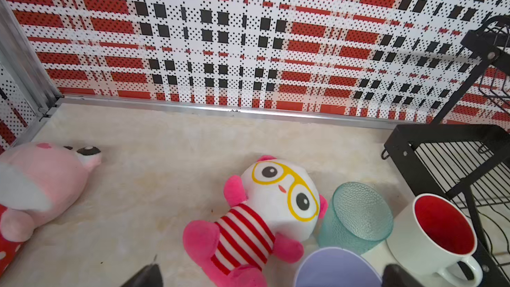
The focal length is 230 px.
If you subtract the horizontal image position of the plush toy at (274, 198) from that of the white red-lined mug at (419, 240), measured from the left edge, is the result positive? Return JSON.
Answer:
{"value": "yes"}
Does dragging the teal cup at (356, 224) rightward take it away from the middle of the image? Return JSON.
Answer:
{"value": "yes"}
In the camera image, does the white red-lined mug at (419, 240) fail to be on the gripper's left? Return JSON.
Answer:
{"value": "yes"}
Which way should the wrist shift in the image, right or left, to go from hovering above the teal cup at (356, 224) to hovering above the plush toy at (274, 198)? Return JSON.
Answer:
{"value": "left"}
